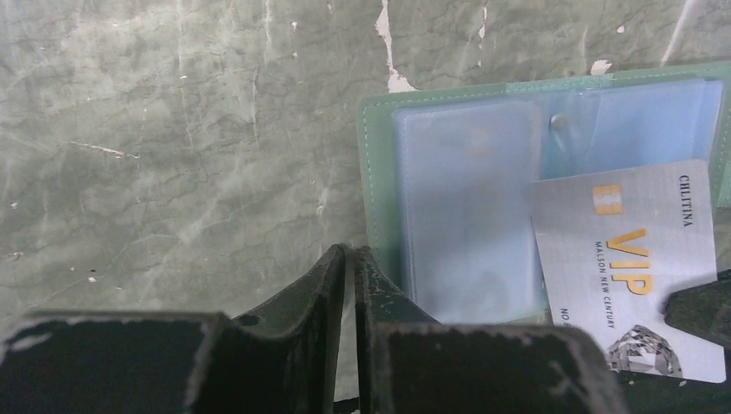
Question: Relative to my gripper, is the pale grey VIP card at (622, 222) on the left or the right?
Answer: right

